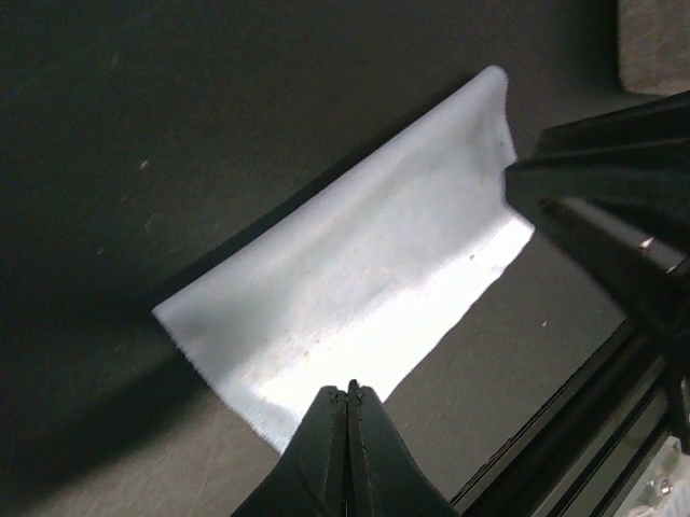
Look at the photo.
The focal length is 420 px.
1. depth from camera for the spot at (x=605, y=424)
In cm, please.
22.5 centimetres
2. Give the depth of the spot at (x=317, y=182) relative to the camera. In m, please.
0.127 metres
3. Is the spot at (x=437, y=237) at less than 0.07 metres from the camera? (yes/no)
no
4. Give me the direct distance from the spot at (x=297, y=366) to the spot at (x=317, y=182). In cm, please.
5.5 centimetres
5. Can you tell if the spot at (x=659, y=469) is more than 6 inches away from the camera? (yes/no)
yes
